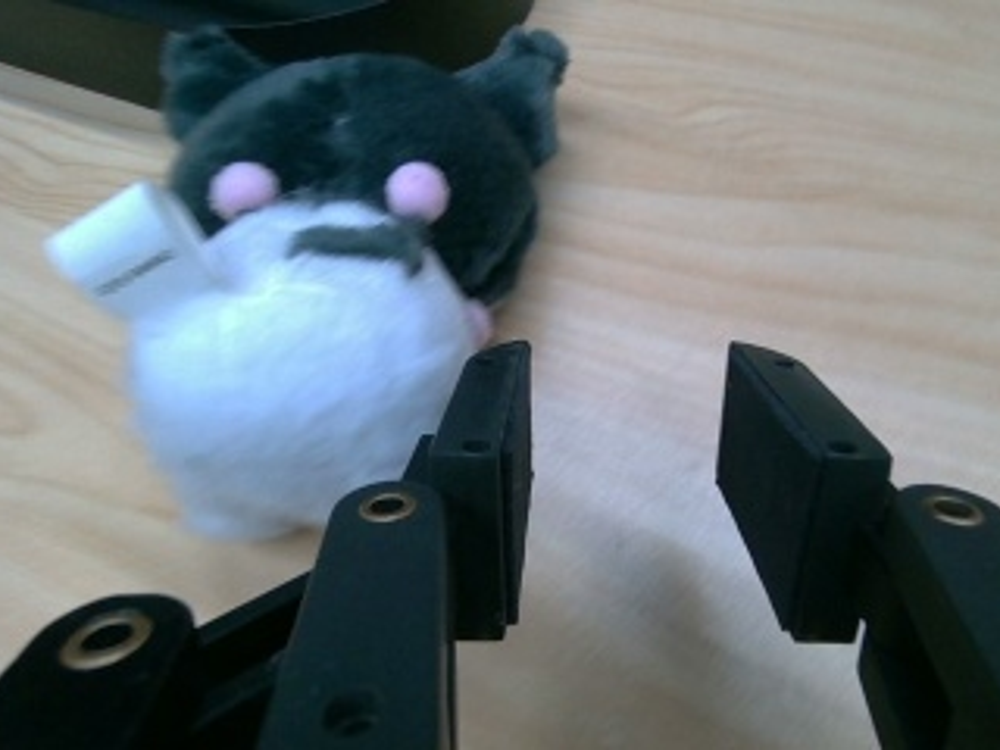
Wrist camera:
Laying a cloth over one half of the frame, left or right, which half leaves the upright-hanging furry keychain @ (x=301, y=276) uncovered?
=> Right
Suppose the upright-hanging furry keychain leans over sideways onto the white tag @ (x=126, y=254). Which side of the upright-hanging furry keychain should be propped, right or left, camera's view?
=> Left
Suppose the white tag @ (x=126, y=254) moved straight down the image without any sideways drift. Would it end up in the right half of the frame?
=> No
